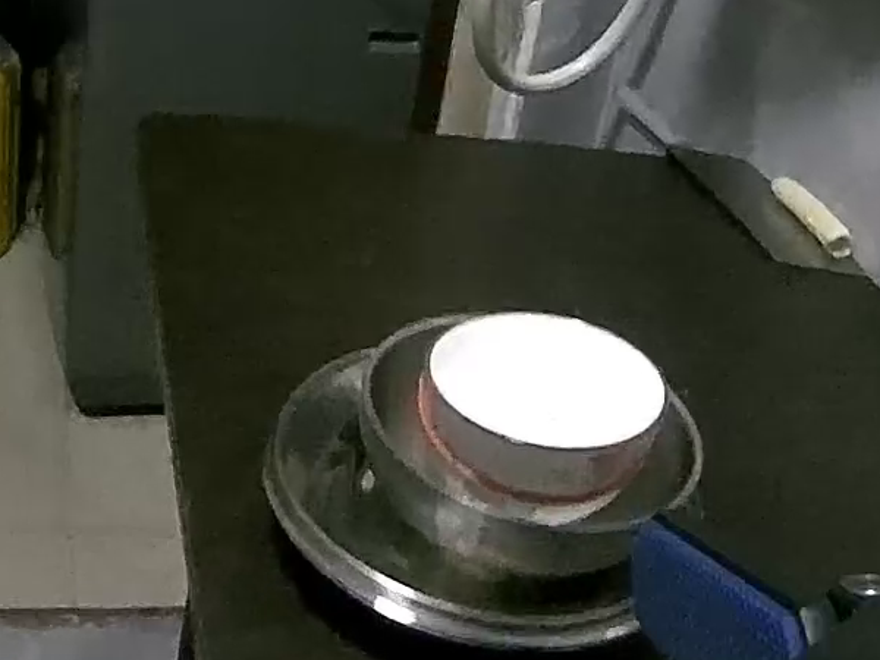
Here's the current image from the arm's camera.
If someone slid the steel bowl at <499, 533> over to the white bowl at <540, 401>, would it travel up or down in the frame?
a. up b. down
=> a. up
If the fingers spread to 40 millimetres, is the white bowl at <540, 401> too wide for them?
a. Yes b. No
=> a. Yes
